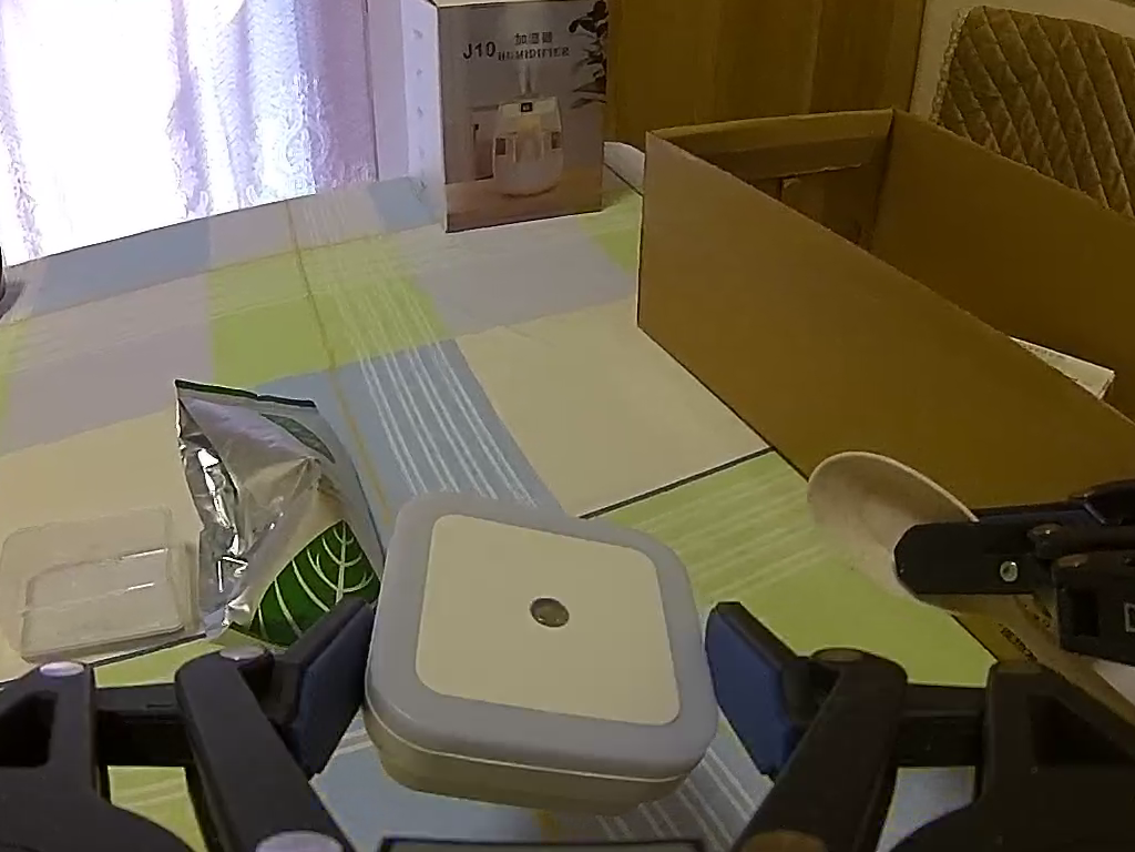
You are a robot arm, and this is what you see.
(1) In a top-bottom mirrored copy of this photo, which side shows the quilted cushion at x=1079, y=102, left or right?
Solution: right
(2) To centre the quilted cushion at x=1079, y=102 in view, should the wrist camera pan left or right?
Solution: right
